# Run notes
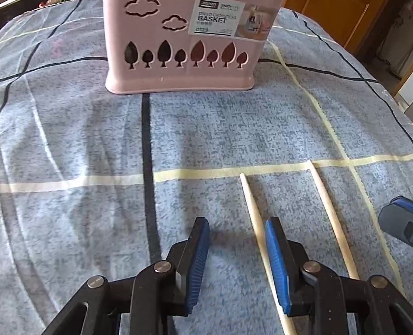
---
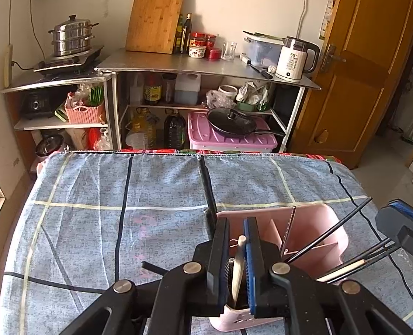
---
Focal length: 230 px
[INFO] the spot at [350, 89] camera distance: 124.2 cm
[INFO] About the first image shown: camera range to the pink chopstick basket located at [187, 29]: 15.2 cm
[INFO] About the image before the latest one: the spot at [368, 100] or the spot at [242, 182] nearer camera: the spot at [242, 182]
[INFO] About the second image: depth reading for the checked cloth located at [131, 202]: 39.4 cm
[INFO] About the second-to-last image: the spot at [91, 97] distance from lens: 17.4 cm
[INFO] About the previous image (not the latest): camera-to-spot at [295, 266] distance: 7.6 cm
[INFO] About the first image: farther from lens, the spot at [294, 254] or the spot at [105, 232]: the spot at [105, 232]
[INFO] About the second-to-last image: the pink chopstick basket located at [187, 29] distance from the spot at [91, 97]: 9.8 cm
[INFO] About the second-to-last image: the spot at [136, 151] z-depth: 15.2 cm
